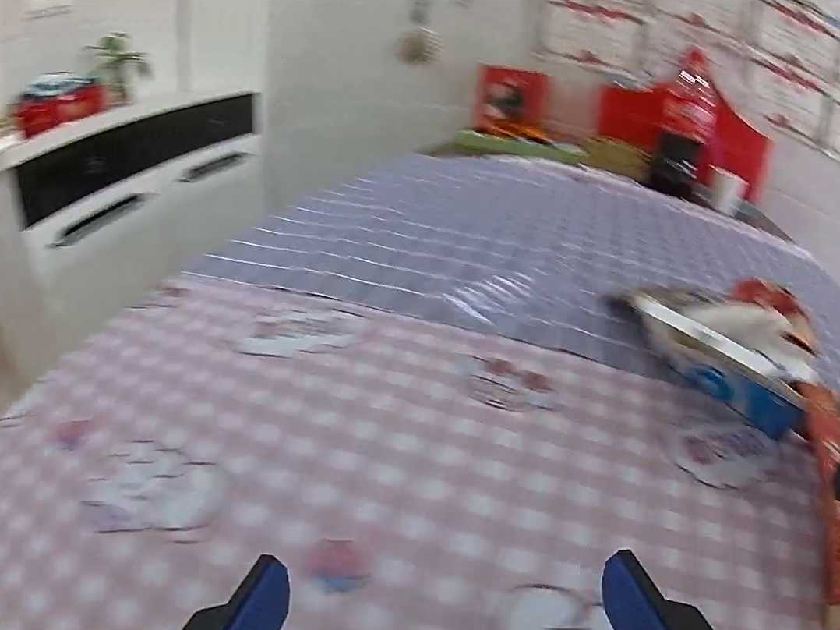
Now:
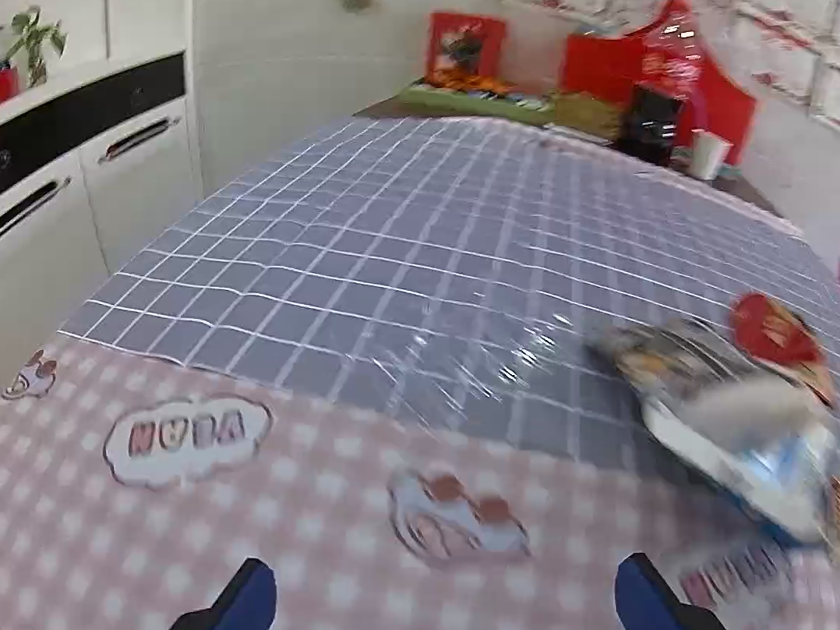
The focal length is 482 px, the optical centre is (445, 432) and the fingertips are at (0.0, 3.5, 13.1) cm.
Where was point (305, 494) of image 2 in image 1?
[394, 364]
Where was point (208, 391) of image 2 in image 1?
[316, 307]
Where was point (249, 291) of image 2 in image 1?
[340, 255]
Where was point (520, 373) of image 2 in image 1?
[557, 312]
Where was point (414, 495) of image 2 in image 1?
[477, 367]
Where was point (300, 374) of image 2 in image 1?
[386, 302]
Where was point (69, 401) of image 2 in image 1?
[197, 310]
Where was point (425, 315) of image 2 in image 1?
[479, 276]
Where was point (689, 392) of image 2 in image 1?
[680, 311]
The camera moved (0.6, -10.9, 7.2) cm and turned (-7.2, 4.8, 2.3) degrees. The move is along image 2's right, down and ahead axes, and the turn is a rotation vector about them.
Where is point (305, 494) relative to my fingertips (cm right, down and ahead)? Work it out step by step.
In image 1: (394, 364)
Lens distortion: small
With the camera's turn undone = (394, 364) rotated by (7.2, -4.8, -2.3) degrees = (347, 302)
Shift in y = 302 - 494 = -192 px
Pixels from centre = 302 - 432 = -130 px
Depth = (focal length * move down - pixels from centre * move ahead) / shift = (482 * (-10.9) - (-130) * 7.2) / (-192) = (-5253.8 - (-936)) / (-192) = -4317.8 / (-192) = 22.5 cm
Right of the camera ~ -6.7 cm
Down from the camera ~ 3.0 cm
Offset = (right, down, depth) - fingertips = (-6.7, 3.0, 22.5) - (0.0, 3.5, 13.1) = (-6.7, -0.5, 9.4) cm
Between the fingers? no
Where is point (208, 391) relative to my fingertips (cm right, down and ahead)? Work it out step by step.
In image 1: (316, 307)
Lens distortion: large, but it has little effect on this depth
With the camera's turn undone = (316, 307) rotated by (7.2, -4.8, -2.3) degrees = (258, 242)
Shift in y = 242 - 391 = -149 px
Pixels from centre = 242 - 432 = -190 px
Depth = (focal length * move down - pixels from centre * move ahead) / shift = (482 * (-10.9) - (-190) * 7.2) / (-149) = (-5253.8 - (-1368)) / (-149) = -3885.8 / (-149) = 26.1 cm
Right of the camera ~ -14.1 cm
Down from the camera ~ -2.4 cm
Offset = (right, down, depth) - fingertips = (-14.1, -2.4, 26.1) - (0.0, 3.5, 13.1) = (-14.1, -5.9, 13.0) cm
Between the fingers? no
